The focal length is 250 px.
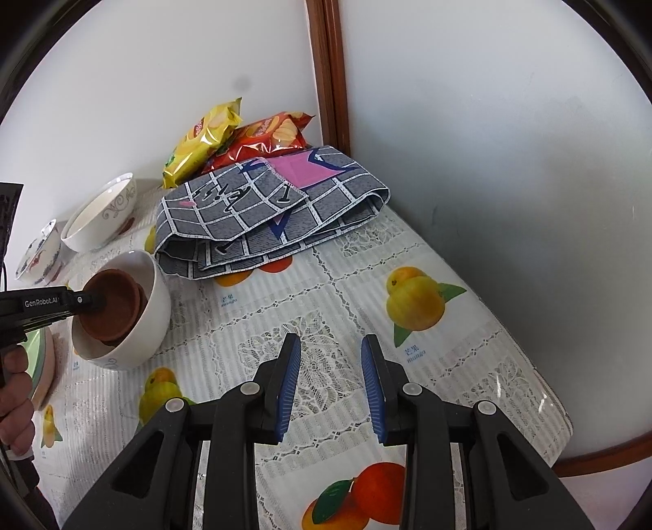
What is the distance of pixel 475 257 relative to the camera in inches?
13.32

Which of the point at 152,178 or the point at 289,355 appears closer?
the point at 289,355

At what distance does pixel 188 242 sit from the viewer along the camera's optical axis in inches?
9.52

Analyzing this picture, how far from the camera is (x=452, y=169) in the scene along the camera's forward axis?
0.309 metres

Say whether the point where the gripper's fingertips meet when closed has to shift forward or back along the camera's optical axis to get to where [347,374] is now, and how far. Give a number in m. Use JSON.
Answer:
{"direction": "forward", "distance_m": 0.046}

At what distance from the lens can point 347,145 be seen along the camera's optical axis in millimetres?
539

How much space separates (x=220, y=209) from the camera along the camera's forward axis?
0.887ft

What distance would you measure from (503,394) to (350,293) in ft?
0.522

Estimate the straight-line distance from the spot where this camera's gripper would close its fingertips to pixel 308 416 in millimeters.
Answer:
69

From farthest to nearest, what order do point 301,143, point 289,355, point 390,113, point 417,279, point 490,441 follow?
point 390,113 → point 301,143 → point 417,279 → point 289,355 → point 490,441

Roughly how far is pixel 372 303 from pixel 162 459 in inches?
7.48

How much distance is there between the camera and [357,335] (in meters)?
0.195

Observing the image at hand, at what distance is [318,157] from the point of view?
304 millimetres

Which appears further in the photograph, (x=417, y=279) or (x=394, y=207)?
(x=394, y=207)

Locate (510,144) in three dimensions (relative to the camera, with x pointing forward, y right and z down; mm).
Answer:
(202, 205, -153)

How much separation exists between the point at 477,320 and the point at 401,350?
0.076 meters

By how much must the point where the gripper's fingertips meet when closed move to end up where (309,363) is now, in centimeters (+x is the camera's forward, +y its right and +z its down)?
(5.3, -1.8, 2.8)

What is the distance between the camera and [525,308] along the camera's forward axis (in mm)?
271

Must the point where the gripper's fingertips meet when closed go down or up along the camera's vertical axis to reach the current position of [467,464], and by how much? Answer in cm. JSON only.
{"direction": "down", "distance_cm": 1.6}

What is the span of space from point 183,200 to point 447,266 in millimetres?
326

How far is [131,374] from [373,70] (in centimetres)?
56.5

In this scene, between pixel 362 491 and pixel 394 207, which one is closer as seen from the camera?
pixel 362 491

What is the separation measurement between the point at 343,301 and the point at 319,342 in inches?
1.70

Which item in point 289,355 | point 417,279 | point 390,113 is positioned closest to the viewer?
point 289,355

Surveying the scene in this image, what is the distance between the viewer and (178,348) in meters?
0.194

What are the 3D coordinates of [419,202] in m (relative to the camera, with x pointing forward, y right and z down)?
(0.411, 0.156, -0.134)

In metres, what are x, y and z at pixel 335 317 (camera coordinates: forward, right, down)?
(0.206, 0.003, 0.033)
